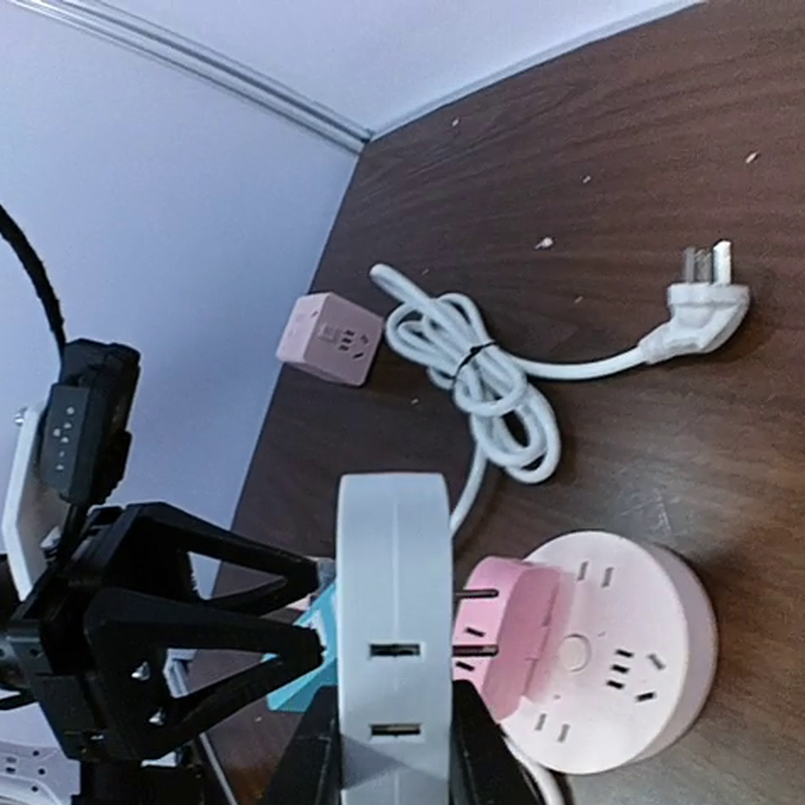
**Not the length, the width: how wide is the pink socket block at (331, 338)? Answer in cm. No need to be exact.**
7 cm.

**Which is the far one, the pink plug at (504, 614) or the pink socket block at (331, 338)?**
The pink socket block.

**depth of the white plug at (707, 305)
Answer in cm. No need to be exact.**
21 cm.

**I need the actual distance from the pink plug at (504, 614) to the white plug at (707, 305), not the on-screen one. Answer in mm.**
147 mm.

